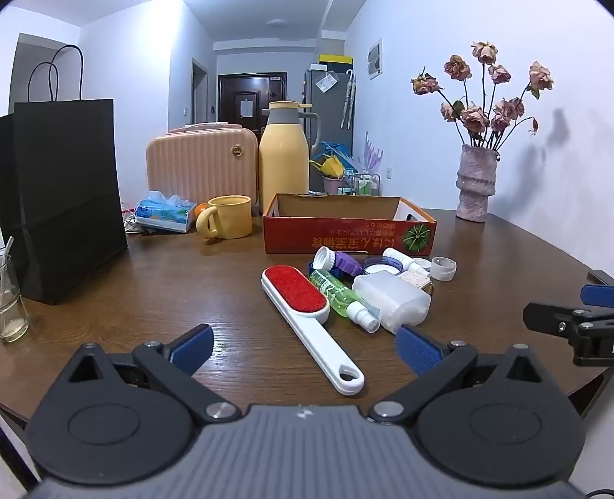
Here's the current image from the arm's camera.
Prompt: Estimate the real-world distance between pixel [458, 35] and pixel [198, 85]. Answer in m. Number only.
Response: 3.74

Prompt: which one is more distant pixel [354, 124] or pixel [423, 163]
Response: pixel [354, 124]

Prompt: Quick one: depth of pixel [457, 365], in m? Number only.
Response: 0.07

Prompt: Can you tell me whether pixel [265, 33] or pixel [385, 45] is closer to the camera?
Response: pixel [385, 45]

